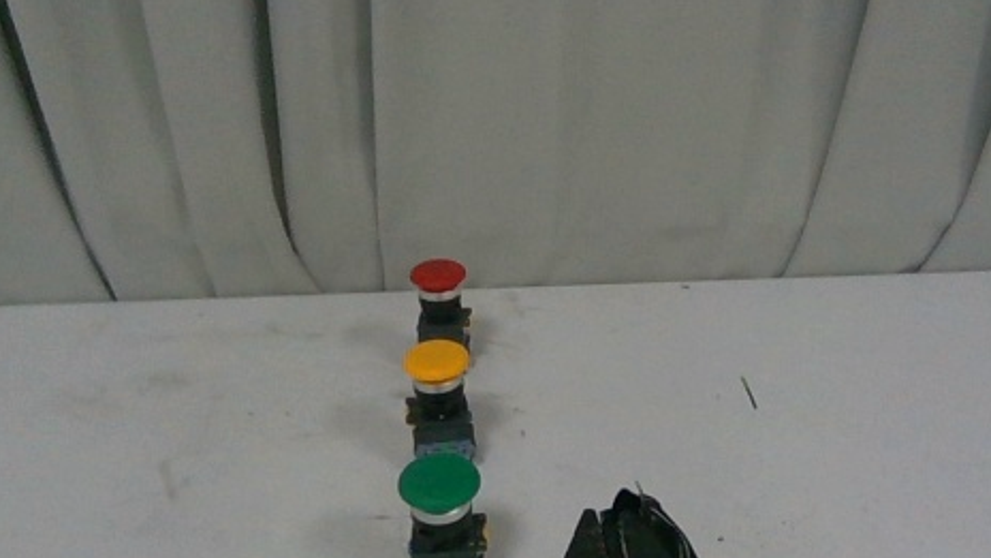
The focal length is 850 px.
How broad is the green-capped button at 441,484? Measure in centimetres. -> Somewhere near 4 cm.
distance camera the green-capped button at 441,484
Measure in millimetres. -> About 390 mm from the camera.
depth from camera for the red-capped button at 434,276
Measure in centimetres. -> I'd say 57 cm.
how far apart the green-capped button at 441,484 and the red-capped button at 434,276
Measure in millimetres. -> 211 mm
